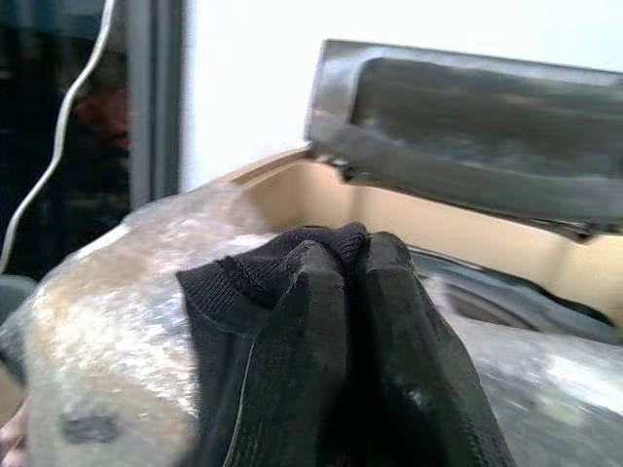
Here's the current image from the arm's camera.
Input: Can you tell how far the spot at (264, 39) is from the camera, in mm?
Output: 628 mm.
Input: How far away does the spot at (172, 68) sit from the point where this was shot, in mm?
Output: 701 mm.
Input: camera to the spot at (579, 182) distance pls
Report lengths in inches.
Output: 16.0 in.
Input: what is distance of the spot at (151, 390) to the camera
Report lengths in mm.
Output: 203 mm.
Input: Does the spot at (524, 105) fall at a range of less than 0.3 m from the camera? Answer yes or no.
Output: No.
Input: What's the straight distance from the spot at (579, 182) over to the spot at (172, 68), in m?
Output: 0.648 m.
